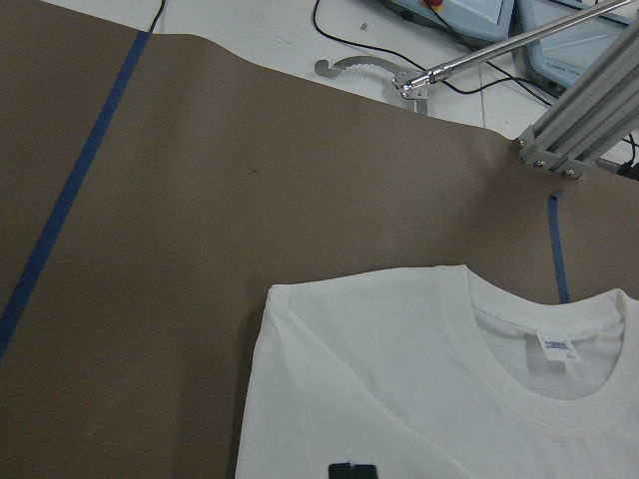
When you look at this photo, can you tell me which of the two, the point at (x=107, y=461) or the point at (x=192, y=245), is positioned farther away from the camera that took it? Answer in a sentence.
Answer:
The point at (x=192, y=245) is further.
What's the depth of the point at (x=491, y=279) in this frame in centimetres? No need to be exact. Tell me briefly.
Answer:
Roughly 38 centimetres from the viewpoint.
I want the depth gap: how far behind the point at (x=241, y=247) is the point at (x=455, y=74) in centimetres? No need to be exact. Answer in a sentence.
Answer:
Depth difference is 33 centimetres.
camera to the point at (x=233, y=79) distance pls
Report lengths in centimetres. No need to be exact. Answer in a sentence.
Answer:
The depth is 41 centimetres.
